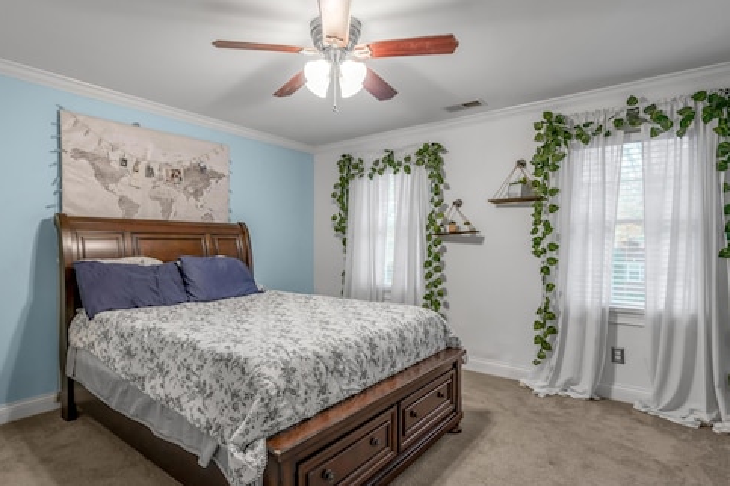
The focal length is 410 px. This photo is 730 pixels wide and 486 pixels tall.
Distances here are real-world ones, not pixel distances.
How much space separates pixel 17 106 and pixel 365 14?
8.41 ft

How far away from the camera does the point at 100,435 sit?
8.48ft

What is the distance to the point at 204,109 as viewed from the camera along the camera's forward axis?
3.75m

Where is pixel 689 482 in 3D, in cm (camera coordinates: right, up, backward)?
(172, -128, -236)

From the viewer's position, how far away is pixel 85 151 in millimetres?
3108

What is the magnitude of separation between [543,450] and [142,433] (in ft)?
7.84

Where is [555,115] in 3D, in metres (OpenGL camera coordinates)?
(1.61, 1.09, -3.70)

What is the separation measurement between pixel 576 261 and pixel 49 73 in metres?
4.38

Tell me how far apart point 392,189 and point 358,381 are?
9.62ft

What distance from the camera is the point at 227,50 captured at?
2.60 metres

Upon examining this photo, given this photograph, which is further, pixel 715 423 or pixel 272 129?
pixel 272 129

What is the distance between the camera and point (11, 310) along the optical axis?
2.74 meters

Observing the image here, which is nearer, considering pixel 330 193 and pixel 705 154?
pixel 705 154

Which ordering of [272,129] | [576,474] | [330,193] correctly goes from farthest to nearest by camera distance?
1. [330,193]
2. [272,129]
3. [576,474]

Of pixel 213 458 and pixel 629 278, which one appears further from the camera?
pixel 629 278

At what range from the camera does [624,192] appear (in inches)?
136

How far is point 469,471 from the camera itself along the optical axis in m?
2.37

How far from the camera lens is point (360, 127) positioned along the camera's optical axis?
4508 millimetres

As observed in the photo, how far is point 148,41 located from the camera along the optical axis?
8.08 feet

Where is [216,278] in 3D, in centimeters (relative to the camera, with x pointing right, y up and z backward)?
(-126, -30, -340)

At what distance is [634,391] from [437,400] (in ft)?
6.02

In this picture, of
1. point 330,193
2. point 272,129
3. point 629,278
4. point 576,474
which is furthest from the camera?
point 330,193

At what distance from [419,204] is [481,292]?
1098 mm
